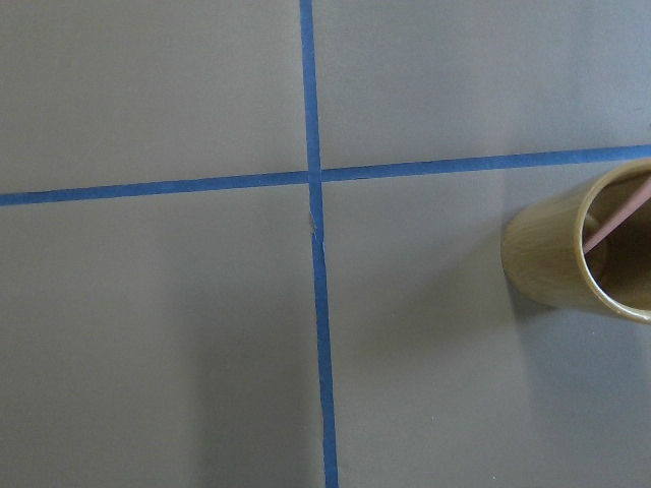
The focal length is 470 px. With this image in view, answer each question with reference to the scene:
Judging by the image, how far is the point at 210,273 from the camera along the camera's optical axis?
0.38 meters

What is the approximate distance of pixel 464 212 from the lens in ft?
1.20

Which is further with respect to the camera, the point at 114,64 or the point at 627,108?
the point at 114,64

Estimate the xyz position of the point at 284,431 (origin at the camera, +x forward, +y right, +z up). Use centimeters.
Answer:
(36.6, -3.3, -14.7)

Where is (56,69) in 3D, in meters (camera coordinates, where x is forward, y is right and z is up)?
(0.394, -0.227, 0.145)

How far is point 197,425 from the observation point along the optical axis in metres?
0.37

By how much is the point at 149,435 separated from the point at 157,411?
20 millimetres

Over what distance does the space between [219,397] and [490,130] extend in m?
0.30

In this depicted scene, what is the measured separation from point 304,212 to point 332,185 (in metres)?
0.03

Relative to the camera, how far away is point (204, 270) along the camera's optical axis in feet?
1.24

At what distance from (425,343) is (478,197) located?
12.0 cm

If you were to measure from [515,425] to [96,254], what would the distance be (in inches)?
14.00

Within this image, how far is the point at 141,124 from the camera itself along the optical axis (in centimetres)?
38.6

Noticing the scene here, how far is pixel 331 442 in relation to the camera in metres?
0.36

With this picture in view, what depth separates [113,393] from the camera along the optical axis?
37.8 centimetres

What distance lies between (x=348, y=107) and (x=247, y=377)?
229 mm

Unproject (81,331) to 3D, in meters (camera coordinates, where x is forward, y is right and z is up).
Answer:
(0.382, -0.199, -0.073)

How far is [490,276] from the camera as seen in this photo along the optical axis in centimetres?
36.0

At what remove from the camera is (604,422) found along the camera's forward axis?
0.35 metres

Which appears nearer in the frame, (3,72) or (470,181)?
(470,181)

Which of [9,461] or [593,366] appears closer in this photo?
[593,366]
